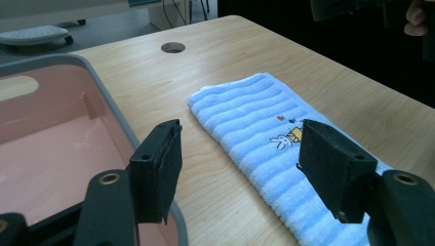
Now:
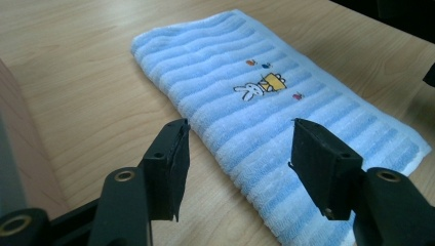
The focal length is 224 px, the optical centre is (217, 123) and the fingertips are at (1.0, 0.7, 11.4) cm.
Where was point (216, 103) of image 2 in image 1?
[259, 150]
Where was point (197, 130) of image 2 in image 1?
[245, 171]
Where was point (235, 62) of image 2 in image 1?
[269, 117]
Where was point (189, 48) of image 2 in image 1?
[232, 104]
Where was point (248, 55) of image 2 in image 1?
[278, 112]
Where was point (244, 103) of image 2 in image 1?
[278, 151]
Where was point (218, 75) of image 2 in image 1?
[257, 128]
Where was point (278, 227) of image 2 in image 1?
[309, 245]
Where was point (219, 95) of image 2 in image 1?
[260, 145]
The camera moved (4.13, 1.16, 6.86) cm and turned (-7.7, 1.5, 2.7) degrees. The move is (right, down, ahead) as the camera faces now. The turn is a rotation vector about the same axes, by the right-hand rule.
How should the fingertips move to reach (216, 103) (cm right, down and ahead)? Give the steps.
In image 1: (259, 150)
Lens distortion: small
With the camera's turn undone = (259, 150) rotated by (7.7, -1.5, -2.7) degrees = (253, 118)
Shift in x = 253 − 216 = 37 px
Pixels from centre = 253 − 217 = 36 px
Depth = (focal length × move right − pixels from centre × move ahead) / shift = (224 × 4.13 − 36 × 6.86) / 37 = (925.12 − 246.96) / 37 = 678.16 / 37 = 18.3 cm
Right of the camera = (x − centre x) × depth / focal length = (216 − 217) × 18.3 / 224 = -0.1 cm
Down from the camera = (y − centre y) × depth / focal length = (103 − 123) × 18.3 / 224 = -1.6 cm
From the fingertips = (right, down, depth) − fingertips = (-0.1, -1.6, 18.3) − (1.0, 0.7, 11.4) = (-1.1, -2.3, 6.9) cm
Would closing now pinch that exact spot? no
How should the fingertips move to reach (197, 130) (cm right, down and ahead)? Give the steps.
In image 1: (245, 171)
Lens distortion: small
With the camera's turn undone = (245, 171) rotated by (7.7, -1.5, -2.7) degrees = (240, 139)
Shift in x = 240 − 197 = 43 px
Pixels from centre = 240 − 217 = 23 px
Depth = (focal length × move right − pixels from centre × move ahead) / shift = (224 × 4.13 − 23 × 6.86) / 43 = (925.12 − 157.78) / 43 = 767.34 / 43 = 17.8 cm
Right of the camera = (x − centre x) × depth / focal length = (197 − 217) × 17.8 / 224 = -1.6 cm
Down from the camera = (y − centre y) × depth / focal length = (130 − 123) × 17.8 / 224 = 0.6 cm
From the fingertips = (right, down, depth) − fingertips = (-1.6, 0.6, 17.8) − (1.0, 0.7, 11.4) = (-2.6, -0.1, 6.4) cm
Would closing now pinch that exact spot? no
